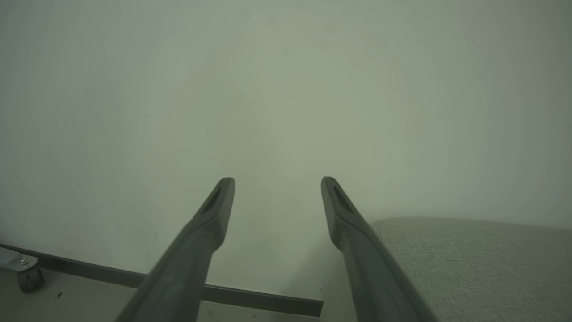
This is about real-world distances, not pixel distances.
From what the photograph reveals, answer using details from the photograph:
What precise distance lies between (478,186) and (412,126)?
0.505ft

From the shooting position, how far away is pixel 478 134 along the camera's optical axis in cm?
31.4

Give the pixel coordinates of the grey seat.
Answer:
[469,263]

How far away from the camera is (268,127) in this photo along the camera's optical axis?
346 millimetres

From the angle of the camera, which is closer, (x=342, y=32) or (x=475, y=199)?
(x=342, y=32)

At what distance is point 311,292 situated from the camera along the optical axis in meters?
0.473

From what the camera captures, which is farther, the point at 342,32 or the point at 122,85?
the point at 122,85

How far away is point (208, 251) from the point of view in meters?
0.080

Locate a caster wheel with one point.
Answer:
[31, 278]

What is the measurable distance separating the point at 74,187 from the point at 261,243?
399 mm

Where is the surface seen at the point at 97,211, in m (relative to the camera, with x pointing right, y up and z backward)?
(-0.397, -0.071, -0.448)

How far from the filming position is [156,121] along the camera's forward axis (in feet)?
1.187

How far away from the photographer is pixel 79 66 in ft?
1.116

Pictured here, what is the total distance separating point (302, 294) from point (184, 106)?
442 mm

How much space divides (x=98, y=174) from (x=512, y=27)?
0.697 meters

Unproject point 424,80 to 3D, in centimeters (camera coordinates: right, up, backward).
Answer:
(19.0, 13.5, -29.8)

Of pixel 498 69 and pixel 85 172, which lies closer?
pixel 498 69

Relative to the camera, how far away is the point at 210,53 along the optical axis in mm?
315

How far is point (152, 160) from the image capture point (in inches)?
15.37

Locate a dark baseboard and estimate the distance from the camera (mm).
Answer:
[258, 299], 492 mm
